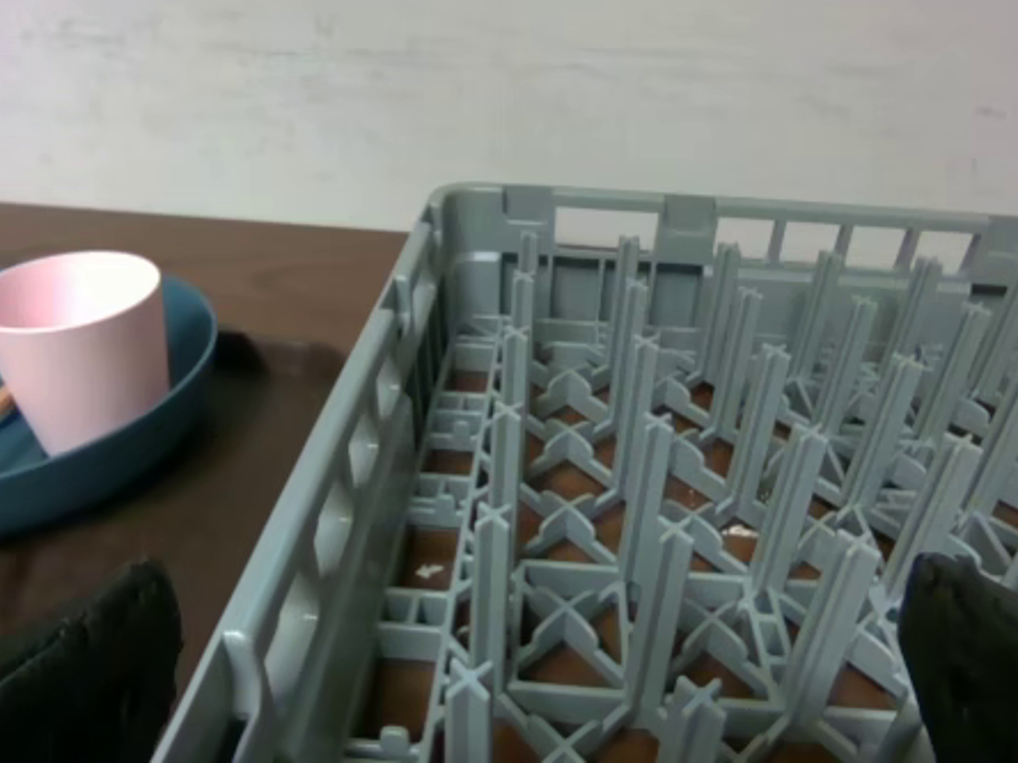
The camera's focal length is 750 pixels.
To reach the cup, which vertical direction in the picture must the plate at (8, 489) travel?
up

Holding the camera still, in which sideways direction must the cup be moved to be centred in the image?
right

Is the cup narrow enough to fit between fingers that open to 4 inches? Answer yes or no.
yes

